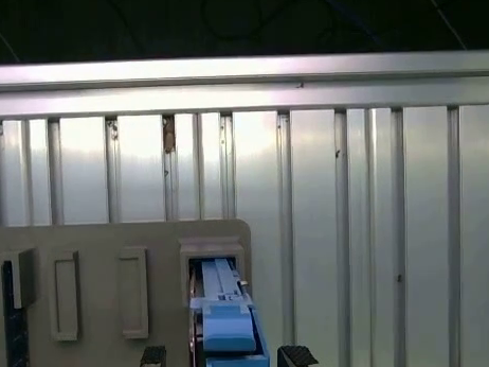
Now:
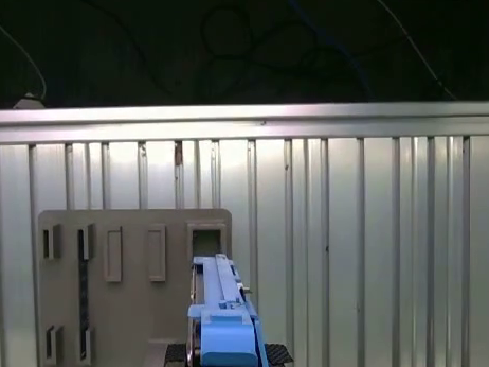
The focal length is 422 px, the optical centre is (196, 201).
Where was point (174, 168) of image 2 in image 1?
[162, 157]
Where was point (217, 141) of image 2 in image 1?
[229, 114]
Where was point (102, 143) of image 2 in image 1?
[48, 120]
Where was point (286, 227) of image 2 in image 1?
[338, 248]
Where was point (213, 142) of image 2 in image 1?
[222, 116]
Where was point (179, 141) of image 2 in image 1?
[169, 115]
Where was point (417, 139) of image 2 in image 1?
out of view
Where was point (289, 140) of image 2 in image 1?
[342, 111]
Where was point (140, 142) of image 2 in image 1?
[108, 117]
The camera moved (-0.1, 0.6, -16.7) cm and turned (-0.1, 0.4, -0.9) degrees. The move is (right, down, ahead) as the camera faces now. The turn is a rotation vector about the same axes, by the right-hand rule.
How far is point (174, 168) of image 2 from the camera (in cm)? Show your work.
Match in image 1: (162, 157)
Lens distortion: small
Corrected for the turn = (162, 157) rotated by (0.1, -0.4, 0.9) degrees = (160, 156)
Disparity in x = 160 - 174 = -14 px
Pixels from centre = 160 - 196 = -36 px
Depth = (focal length * move right - pixels from centre * move ahead) / disparity = (422 * (-0.1) - (-36) * (-16.7)) / (-14) = (-42.2 - 601.2) / (-14) = -643.4 / (-14) = 46.0 cm
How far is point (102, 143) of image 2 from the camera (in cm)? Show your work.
Match in image 1: (48, 120)
Lens distortion: small
Corrected for the turn = (48, 120) rotated by (0.1, -0.4, 0.9) degrees = (46, 117)
Disparity in x = 46 - 102 = -56 px
Pixels from centre = 46 - 196 = -150 px
Depth = (focal length * move right - pixels from centre * move ahead) / disparity = (422 * (-0.1) - (-150) * (-16.7)) / (-56) = (-42.2 - 2505) / (-56) = -2547.2 / (-56) = 45.5 cm
